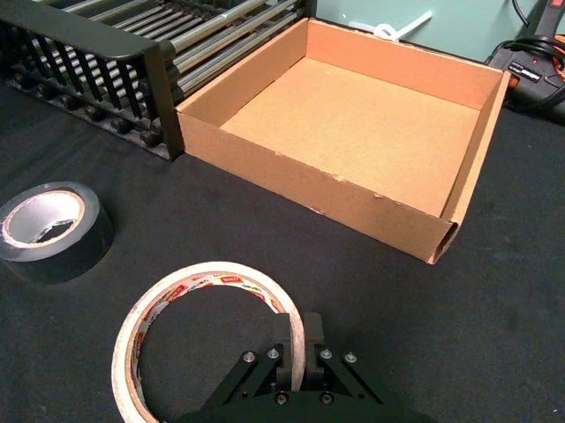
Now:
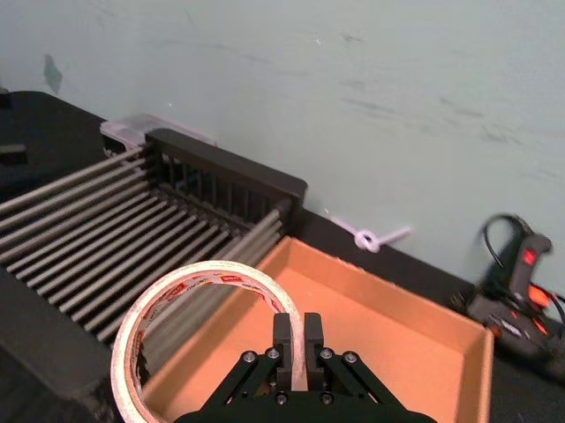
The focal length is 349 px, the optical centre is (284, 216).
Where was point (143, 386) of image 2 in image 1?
[181, 103]
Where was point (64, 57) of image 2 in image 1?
out of view
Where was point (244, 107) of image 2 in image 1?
out of view
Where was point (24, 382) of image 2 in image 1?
[78, 130]
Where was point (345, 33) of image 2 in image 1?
out of view
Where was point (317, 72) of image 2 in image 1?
out of view
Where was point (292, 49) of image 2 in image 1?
out of view
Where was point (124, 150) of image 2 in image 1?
out of view
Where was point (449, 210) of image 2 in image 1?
out of view
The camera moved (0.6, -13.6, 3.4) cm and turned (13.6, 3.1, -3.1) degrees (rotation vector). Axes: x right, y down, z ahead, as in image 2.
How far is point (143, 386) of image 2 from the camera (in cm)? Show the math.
Same point in image 1: (181, 103)
Lens distortion: small
With the camera's turn undone = (181, 103) rotated by (-13.6, -3.1, 3.1) degrees = (170, 183)
Parallax in y = 183 − 386 = -203 px
Pixels from centre = 183 − 216 = -33 px
Depth = (focal length × move down − pixels from centre × move ahead) ÷ parallax = (349 × (-13.6) − (-33) × 3.4) ÷ (-203) = (-4746.4 − (-112.2)) ÷ (-203) = -4634.2 ÷ (-203) = 22.8 cm
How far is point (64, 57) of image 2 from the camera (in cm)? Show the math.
Same point in image 1: out of view, so can't triangulate
Estimated depth ≈ 64.2 cm
